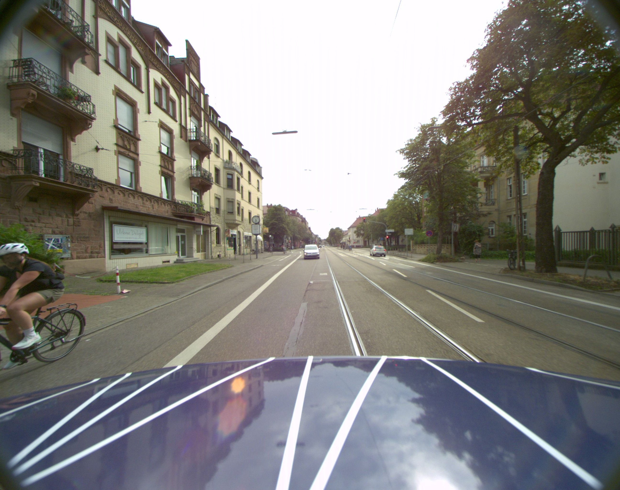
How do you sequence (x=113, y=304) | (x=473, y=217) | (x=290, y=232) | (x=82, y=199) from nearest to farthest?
(x=113, y=304) → (x=82, y=199) → (x=473, y=217) → (x=290, y=232)

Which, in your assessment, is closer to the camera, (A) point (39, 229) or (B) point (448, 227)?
(A) point (39, 229)

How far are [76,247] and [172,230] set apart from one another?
279 inches

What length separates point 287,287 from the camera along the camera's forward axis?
8795 millimetres

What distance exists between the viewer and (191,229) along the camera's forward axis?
2023 centimetres

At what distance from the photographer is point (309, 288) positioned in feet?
28.7

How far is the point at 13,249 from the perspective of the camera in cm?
636

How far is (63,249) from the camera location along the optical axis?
9872mm

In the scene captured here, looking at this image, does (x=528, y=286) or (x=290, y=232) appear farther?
(x=290, y=232)

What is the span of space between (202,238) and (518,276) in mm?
24218

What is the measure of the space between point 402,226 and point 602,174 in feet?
108

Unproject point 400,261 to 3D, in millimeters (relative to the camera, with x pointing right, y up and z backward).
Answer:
(9561, -1460, -23393)

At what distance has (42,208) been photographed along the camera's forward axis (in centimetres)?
943

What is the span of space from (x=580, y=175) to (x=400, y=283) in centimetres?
2443

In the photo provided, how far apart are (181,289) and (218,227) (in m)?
17.9

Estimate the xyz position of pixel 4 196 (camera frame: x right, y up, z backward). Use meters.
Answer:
(-11.71, 1.94, -8.30)

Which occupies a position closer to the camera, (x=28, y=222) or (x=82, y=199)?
(x=28, y=222)

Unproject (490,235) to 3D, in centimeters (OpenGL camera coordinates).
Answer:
(1901, 130, -2304)

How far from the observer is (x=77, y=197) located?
1049cm

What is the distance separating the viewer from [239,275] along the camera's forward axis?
1275cm

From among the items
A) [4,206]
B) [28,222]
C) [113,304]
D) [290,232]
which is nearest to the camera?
[113,304]

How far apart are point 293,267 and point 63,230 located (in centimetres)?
1233

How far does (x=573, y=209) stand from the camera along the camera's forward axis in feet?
65.1
